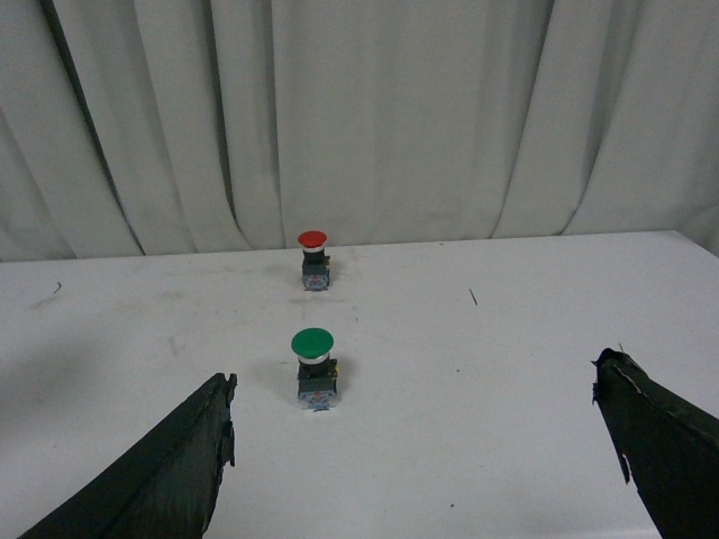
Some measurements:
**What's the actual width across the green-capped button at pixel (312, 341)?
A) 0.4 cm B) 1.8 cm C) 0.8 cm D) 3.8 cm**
D

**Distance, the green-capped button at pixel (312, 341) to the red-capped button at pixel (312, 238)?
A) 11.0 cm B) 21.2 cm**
B

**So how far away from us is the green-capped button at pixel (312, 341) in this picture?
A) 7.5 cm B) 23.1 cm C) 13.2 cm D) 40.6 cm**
D

